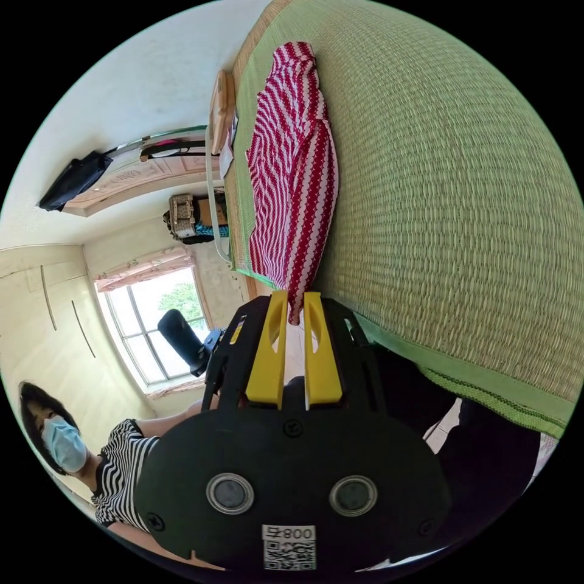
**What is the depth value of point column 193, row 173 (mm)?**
Point column 193, row 173 sits about 1376 millimeters away.

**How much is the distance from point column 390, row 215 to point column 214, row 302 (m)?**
Just about 3.034 meters.

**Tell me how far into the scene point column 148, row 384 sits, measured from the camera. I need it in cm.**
Its depth is about 281.9 centimeters.

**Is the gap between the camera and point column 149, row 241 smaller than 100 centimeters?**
Nope.

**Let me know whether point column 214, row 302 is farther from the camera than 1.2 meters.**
Yep.

